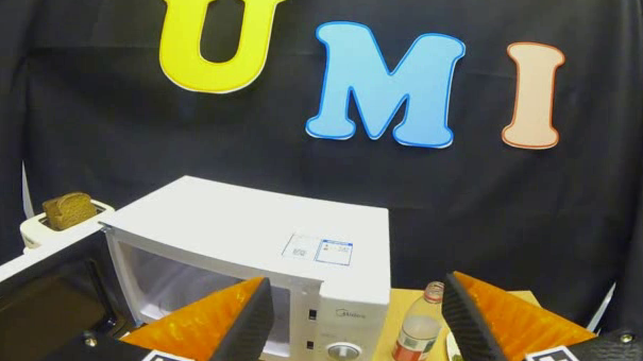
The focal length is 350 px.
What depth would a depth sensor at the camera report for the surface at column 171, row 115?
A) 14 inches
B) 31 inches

B

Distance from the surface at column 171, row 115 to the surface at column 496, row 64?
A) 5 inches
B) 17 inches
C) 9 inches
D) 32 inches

D

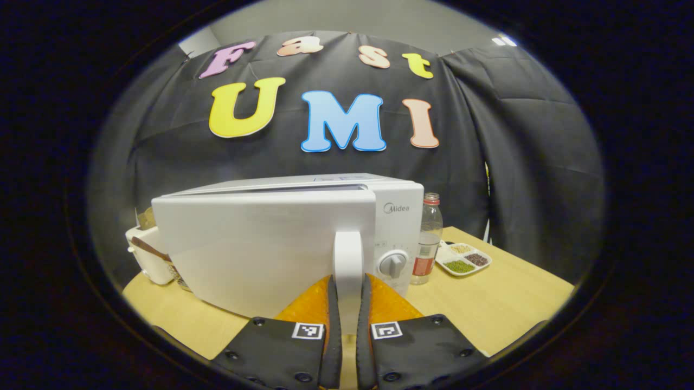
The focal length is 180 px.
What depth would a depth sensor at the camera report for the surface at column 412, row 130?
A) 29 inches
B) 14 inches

A

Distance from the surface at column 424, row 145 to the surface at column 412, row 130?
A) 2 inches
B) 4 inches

B

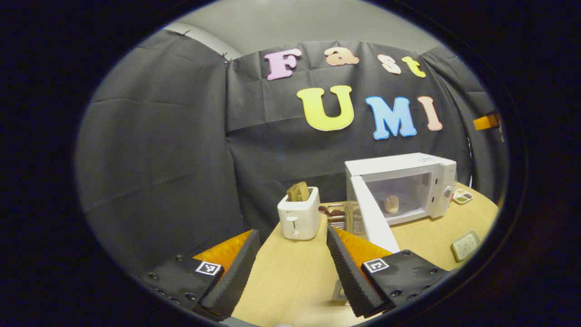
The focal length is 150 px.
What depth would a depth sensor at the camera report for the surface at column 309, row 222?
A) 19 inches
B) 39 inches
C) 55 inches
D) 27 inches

A

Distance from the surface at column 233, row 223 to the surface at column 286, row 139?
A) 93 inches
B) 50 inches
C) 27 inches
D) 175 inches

C

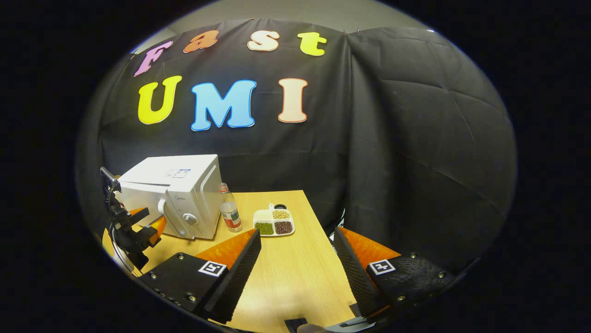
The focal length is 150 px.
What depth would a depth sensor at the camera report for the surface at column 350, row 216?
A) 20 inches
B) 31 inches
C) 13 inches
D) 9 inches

B

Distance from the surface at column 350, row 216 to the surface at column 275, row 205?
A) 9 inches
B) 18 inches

B

